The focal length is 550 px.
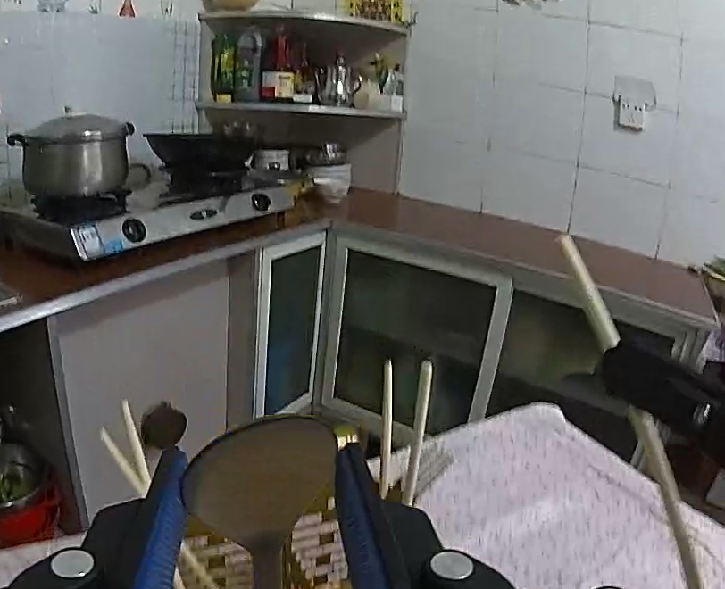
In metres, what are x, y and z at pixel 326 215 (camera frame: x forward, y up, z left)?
(1.644, 0.237, 0.105)

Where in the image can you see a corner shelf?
(304, 110)

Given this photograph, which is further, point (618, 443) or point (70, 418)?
point (618, 443)

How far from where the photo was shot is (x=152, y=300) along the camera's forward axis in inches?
45.07

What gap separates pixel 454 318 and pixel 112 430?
0.931m

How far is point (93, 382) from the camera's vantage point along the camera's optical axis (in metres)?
1.037

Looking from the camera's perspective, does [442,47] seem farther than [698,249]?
Yes

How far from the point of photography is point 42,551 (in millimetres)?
369

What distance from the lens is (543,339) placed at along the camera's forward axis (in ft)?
4.689

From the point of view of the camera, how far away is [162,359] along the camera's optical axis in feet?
3.998

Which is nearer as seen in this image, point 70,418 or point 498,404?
point 70,418

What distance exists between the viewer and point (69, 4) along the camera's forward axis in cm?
123.8

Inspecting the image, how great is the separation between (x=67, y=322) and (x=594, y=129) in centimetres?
166.4

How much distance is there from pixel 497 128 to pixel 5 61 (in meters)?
1.566

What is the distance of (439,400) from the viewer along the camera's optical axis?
1606 millimetres

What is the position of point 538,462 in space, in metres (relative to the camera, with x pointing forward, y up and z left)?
(0.583, -0.184, -0.205)

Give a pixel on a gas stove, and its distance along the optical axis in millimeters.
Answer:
(162, 210), 1130 millimeters

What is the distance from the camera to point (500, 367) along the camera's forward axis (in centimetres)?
149.0

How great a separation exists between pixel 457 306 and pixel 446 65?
0.942m

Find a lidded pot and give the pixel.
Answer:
[75, 153]
